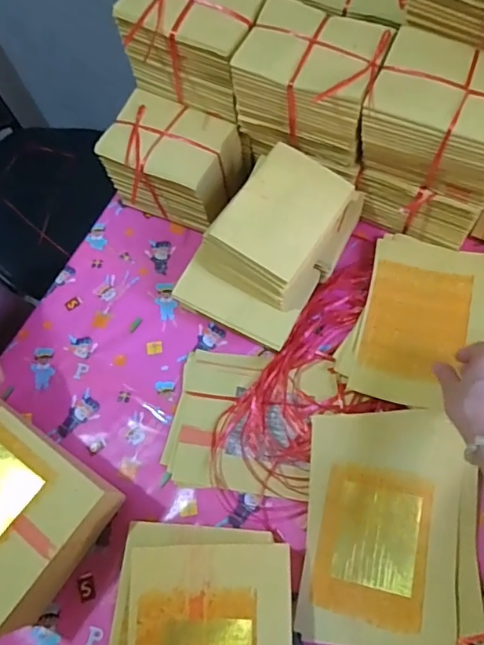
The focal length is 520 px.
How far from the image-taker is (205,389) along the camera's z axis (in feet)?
2.252

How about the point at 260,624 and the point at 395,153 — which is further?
the point at 395,153

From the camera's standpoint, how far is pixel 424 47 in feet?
1.819

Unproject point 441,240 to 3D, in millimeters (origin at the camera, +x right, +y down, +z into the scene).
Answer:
(282, -115, 716)

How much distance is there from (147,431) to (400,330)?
0.354 metres

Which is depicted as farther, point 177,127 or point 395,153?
point 177,127

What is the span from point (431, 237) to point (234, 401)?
1.179ft

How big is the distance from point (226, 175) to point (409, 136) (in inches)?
10.47

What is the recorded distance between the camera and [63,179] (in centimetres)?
120.7

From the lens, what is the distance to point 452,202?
640 mm

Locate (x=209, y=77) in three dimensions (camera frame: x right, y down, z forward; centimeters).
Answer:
(-4.0, -30.6, 63.3)

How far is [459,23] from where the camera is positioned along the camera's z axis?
52.4cm

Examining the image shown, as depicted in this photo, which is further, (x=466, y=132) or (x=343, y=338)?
(x=343, y=338)

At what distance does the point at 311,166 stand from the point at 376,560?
46.7 cm

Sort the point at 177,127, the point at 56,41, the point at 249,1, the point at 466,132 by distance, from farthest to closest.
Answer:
the point at 56,41 > the point at 177,127 > the point at 249,1 > the point at 466,132

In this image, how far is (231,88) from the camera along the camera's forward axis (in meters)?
0.628

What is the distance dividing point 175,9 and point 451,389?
1.781 ft

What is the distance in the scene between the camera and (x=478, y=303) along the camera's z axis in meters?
0.663

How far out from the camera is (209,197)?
713mm

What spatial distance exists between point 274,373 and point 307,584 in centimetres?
24.2

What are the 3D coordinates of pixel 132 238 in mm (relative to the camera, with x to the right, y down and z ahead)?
(-166, -128, 783)

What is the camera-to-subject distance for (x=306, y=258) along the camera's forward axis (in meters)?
0.606

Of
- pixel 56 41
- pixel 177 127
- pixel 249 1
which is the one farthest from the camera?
pixel 56 41
